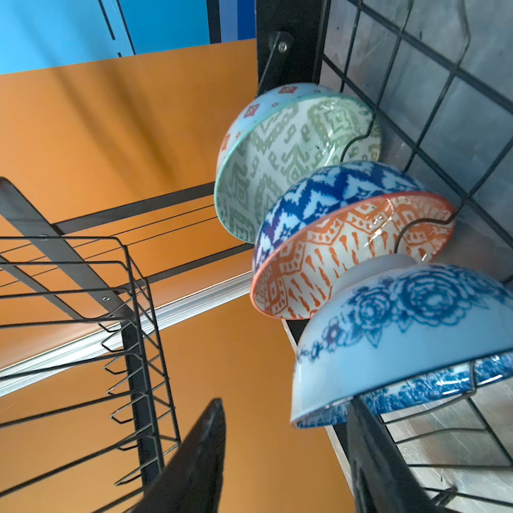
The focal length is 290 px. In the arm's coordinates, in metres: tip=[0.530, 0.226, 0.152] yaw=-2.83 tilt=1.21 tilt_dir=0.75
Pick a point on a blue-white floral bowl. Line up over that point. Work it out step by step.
Blue-white floral bowl: at (407, 321)
Going straight down, the gripper lands at: (328, 389)
Offset right in the picture ≈ -0.004 m
Offset up in the picture ≈ 0.018 m
Picture right, in the arm's axes = (cos(yaw), sin(yaw)) = (cos(-2.83), sin(-2.83)) = (-0.952, -0.307)
Picture up, in the arm's axes = (-sin(yaw), cos(yaw)) = (0.307, -0.952)
Move = offset right × picture right + offset up × picture up = -0.004 × (-0.952, -0.307) + 0.018 × (0.307, -0.952) = (0.009, -0.016) m
New position = tip + move = (0.530, 0.226) + (0.009, -0.016) = (0.539, 0.210) m
Distance to move = √(0.009² + (-0.016)²) = 0.018 m
Lined up already (within 0.02 m)? 0.018 < 0.02, so yes
